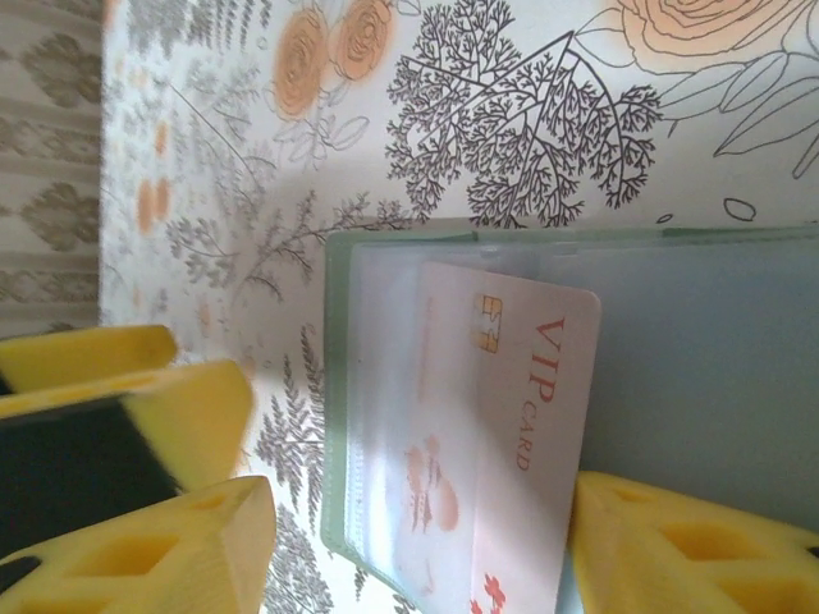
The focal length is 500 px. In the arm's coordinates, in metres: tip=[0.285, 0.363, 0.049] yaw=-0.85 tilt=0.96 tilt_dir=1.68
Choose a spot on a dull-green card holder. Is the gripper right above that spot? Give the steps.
Dull-green card holder: pixel (717, 371)
Where the gripper would land: (482, 477)
Offset right in the image ≈ 0.042 m
Offset up in the image ≈ 0.023 m
Image right, in the arm's axes = (cos(yaw), sin(yaw)) = (cos(-0.85), sin(-0.85)) = (0.660, -0.751)
Image up, in the arm's axes = (-sin(yaw), cos(yaw)) = (0.751, 0.660)
Move = offset right * image right + offset up * image up = 0.042 * (0.660, -0.751) + 0.023 * (0.751, 0.660) = (0.045, -0.016) m
Goal = tip + move = (0.285, 0.363) + (0.045, -0.016) = (0.330, 0.347) m
Length of the move = sqrt(0.045^2 + (-0.016)^2) = 0.048 m
Lined up (within 0.02 m)? 0.048 >= 0.02, so no
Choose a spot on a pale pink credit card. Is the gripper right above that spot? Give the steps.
Pale pink credit card: pixel (512, 384)
Where the gripper would land: (482, 477)
Offset right in the image ≈ 0.009 m
Offset up in the image ≈ 0.020 m
Image right, in the arm's axes = (cos(yaw), sin(yaw)) = (cos(-0.85), sin(-0.85)) = (0.660, -0.751)
Image up, in the arm's axes = (-sin(yaw), cos(yaw)) = (0.751, 0.660)
Move = offset right * image right + offset up * image up = 0.009 * (0.660, -0.751) + 0.020 * (0.751, 0.660) = (0.021, 0.006) m
Goal = tip + move = (0.285, 0.363) + (0.021, 0.006) = (0.306, 0.369) m
Length of the move = sqrt(0.021^2 + 0.006^2) = 0.022 m
Lined up (within 0.02 m)? 0.022 >= 0.02, so no
